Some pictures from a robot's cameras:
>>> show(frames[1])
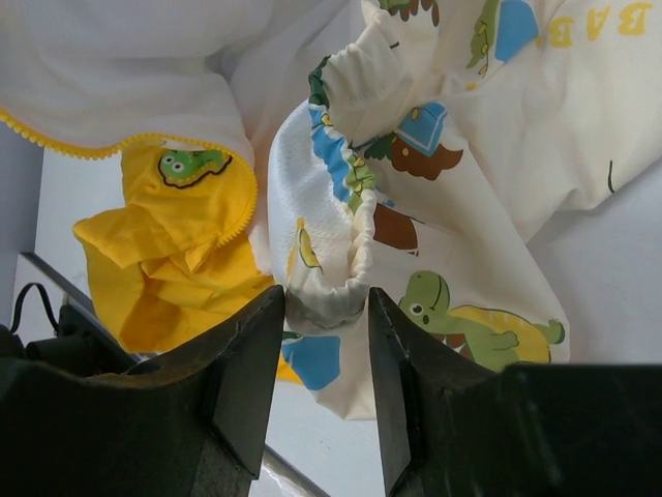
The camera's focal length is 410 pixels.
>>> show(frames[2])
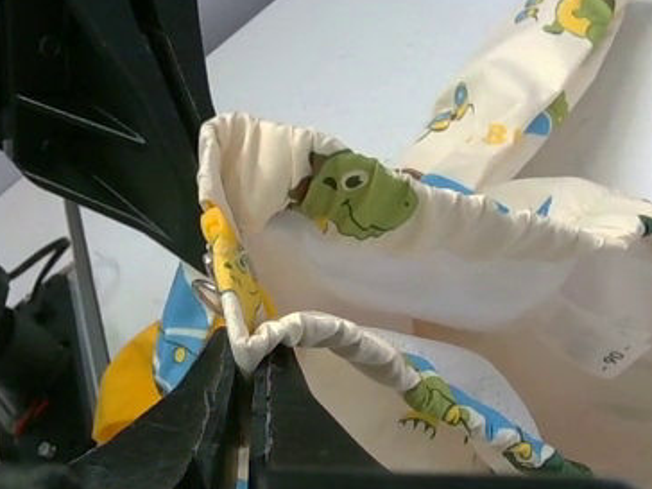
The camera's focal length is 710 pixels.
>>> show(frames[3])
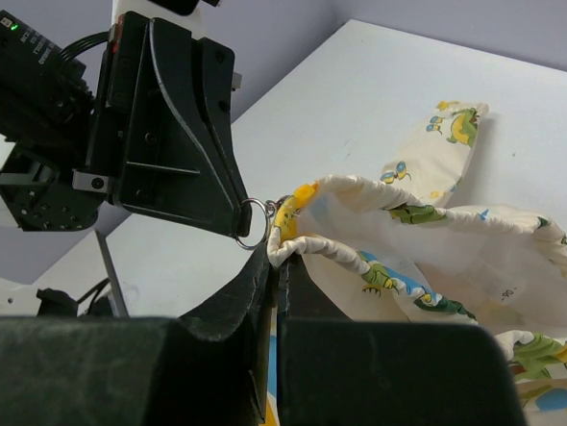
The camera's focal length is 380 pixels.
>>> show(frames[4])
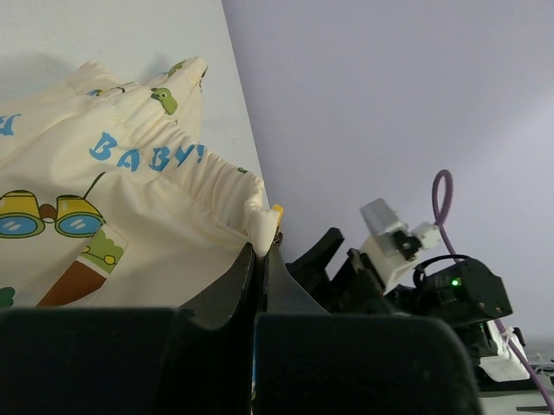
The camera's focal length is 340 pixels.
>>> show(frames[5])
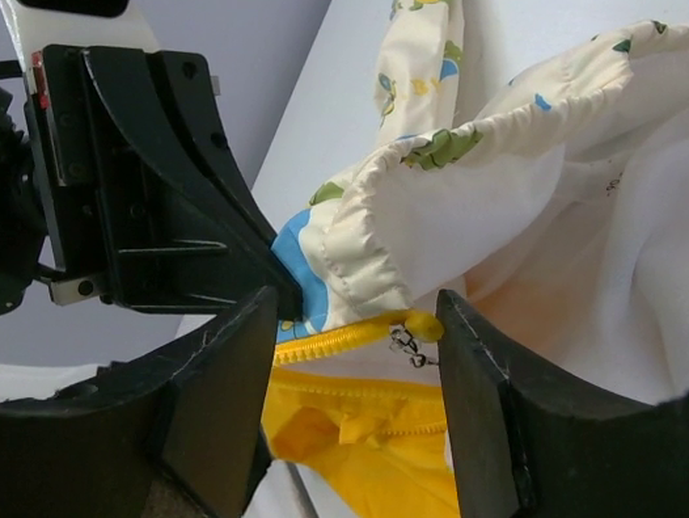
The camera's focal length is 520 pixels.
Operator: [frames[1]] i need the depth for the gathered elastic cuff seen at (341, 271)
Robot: About 136 millimetres.
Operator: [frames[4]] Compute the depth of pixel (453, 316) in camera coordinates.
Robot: About 314 millimetres.
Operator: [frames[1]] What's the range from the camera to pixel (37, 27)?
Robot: About 184 millimetres.
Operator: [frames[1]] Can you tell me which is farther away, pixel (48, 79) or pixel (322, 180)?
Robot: Pixel (48, 79).
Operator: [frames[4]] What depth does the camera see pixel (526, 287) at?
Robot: About 748 millimetres.
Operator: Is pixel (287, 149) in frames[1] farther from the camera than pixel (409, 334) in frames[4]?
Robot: Yes.
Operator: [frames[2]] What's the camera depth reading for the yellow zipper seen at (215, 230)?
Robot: About 143 millimetres.
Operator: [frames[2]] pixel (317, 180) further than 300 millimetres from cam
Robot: No.
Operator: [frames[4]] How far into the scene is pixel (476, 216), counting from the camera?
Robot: About 720 millimetres.
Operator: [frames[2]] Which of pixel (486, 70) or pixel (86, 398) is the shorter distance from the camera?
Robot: Pixel (486, 70).
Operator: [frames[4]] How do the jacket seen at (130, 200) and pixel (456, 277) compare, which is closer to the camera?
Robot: The jacket seen at (130, 200).
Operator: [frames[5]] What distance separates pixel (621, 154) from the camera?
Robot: About 217 millimetres.
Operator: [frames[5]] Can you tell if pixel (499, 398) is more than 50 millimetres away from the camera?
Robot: Yes.
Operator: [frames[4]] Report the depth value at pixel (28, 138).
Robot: About 215 millimetres.
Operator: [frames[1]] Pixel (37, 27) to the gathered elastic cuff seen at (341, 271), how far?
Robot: About 182 millimetres.
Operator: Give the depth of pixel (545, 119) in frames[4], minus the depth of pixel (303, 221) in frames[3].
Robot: 481 millimetres.
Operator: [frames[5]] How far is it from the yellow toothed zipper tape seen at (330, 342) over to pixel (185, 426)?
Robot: About 81 millimetres.
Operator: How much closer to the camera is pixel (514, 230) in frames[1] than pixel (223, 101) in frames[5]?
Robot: 549 millimetres.
